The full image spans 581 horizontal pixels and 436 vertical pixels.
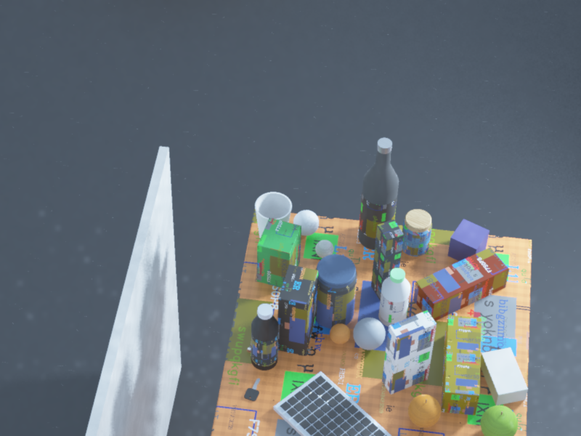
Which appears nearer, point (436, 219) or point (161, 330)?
point (161, 330)

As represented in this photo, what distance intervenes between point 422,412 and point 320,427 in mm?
203

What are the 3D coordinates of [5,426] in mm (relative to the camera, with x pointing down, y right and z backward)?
(525, -716, -3748)

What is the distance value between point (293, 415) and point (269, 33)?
2003 mm

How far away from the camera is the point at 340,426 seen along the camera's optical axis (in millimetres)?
2961

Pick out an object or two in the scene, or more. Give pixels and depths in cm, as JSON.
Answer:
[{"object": "ball", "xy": [369, 333], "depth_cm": 305.7}, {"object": "jar", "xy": [335, 291], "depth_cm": 303.6}]

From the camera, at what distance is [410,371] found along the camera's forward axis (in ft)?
9.852

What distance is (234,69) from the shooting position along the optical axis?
4.613 m

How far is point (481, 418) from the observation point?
116.30 inches

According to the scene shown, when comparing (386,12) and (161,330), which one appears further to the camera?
(386,12)

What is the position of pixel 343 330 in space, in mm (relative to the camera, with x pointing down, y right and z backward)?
(232, 109, -3085)

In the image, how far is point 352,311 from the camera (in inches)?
123.08

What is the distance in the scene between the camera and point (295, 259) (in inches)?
125.94

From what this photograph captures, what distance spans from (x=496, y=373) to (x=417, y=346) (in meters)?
0.196

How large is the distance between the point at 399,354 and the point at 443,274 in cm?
29.2

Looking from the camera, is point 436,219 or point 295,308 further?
point 436,219

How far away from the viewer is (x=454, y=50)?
15.392ft

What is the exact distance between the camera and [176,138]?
4415 mm
